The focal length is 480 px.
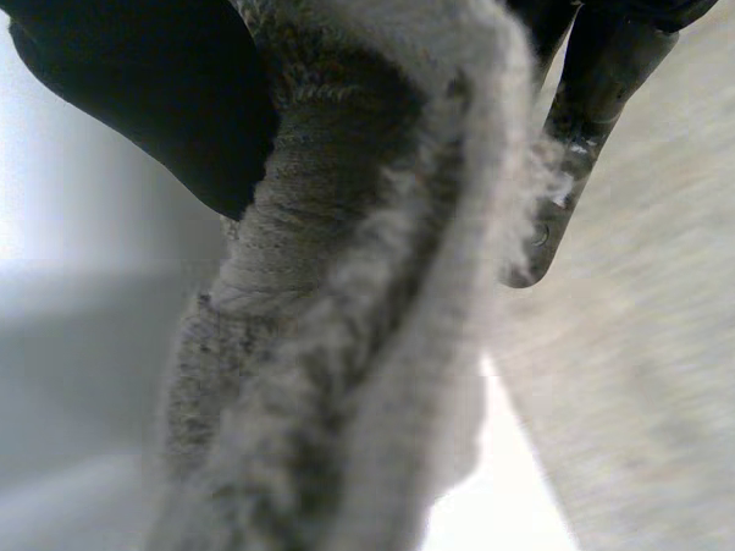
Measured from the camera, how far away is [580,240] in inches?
21.59

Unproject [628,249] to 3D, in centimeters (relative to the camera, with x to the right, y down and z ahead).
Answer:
(28.8, -2.8, 52.6)

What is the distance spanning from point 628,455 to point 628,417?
42 millimetres

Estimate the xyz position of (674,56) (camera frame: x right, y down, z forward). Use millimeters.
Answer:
(329, -234, 506)

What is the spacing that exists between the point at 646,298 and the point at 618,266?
1.75 inches

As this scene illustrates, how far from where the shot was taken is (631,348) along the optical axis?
0.524 meters

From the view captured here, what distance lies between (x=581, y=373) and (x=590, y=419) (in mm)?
53

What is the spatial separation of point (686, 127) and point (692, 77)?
0.052 metres

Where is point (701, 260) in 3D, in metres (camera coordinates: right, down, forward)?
(0.349, -0.015, 0.494)

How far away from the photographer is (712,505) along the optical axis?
0.490 metres

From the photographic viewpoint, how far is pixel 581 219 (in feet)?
1.796

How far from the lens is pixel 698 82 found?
496 millimetres

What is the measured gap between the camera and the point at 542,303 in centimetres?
56.8

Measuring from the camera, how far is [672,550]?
1.663 ft

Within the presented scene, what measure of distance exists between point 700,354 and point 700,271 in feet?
0.284

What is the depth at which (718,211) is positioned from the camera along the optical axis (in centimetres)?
48.7

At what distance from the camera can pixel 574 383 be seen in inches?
21.73

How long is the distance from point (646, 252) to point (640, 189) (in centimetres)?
6.9
